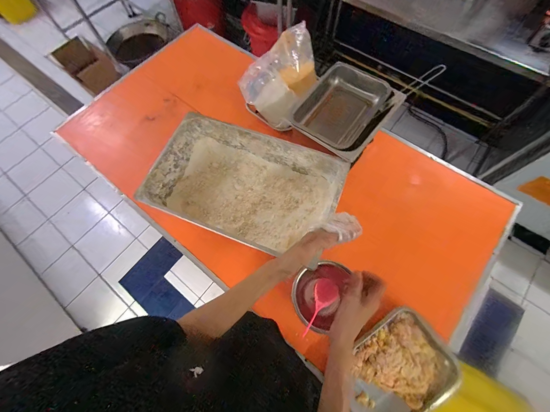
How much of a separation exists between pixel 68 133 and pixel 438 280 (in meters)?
1.406

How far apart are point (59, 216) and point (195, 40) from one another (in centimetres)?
162.6

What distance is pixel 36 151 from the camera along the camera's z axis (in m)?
1.928

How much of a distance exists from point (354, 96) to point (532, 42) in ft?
2.858

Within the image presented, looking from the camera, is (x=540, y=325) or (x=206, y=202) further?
(x=540, y=325)

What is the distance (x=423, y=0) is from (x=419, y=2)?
18 millimetres

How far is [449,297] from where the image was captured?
2.248 feet

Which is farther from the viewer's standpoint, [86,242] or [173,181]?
[86,242]

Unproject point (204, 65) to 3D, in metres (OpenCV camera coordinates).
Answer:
(-0.306, -0.608, 1.022)

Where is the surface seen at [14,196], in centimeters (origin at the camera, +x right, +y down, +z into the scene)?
(-189.6, -6.9, 172.5)

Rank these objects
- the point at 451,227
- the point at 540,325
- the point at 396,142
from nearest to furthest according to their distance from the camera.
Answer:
the point at 451,227 < the point at 396,142 < the point at 540,325

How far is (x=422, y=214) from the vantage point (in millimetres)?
794

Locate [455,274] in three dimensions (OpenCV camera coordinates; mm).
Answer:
(529, 201, 693)

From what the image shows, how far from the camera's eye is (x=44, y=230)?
1.666 metres

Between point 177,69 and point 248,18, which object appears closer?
point 177,69

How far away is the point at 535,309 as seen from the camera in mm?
1475

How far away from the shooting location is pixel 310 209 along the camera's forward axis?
756 mm

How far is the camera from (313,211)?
752mm

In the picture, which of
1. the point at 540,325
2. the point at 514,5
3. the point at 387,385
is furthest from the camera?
the point at 540,325

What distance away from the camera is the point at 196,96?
1062mm

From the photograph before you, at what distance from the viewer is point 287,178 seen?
791 mm

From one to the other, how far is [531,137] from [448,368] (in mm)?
1201

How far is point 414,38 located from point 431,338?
1.625 m
